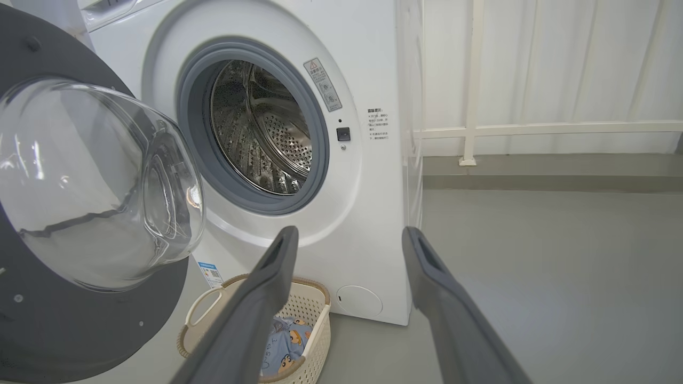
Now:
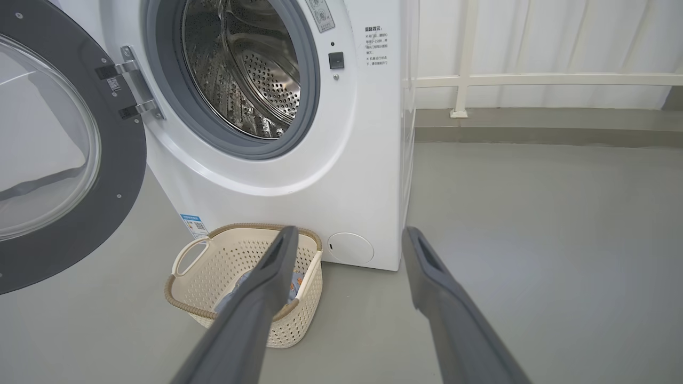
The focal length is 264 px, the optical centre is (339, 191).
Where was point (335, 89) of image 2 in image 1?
[343, 157]
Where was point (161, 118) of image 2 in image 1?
[189, 176]
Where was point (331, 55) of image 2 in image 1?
[338, 130]
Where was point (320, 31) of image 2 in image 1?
[329, 110]
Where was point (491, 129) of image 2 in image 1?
[501, 176]
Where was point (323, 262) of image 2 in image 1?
[332, 314]
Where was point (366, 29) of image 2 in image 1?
[368, 110]
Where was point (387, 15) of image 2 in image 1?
[387, 99]
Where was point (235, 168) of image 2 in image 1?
[251, 221]
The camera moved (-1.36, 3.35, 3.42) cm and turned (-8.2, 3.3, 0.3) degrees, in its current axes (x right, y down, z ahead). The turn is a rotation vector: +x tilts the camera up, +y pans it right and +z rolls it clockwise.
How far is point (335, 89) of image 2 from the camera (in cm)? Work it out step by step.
Same point in image 1: (343, 157)
Lens distortion: small
With the camera's turn undone = (343, 157) rotated by (8.2, -3.3, -0.3) degrees = (327, 118)
Shift in y = 118 - 89 = 29 px
Pixels from centre = 118 - 191 = -73 px
Depth = (focal length * move down - pixels from centre * move ahead) / shift = (264 * 3.35 - (-73) * 3.42) / 29 = (884.4 - (-249.66)) / 29 = 1134.06 / 29 = 39.1 cm
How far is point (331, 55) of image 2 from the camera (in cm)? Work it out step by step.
Same point in image 1: (338, 130)
Lens distortion: small
With the camera's turn undone = (338, 130) rotated by (8.2, -3.3, -0.3) degrees = (322, 88)
Shift in y = 88 - 55 = 33 px
Pixels from centre = 88 - 191 = -103 px
Depth = (focal length * move down - pixels from centre * move ahead) / shift = (264 * 3.35 - (-103) * 3.42) / 33 = (884.4 - (-352.26)) / 33 = 1236.66 / 33 = 37.5 cm
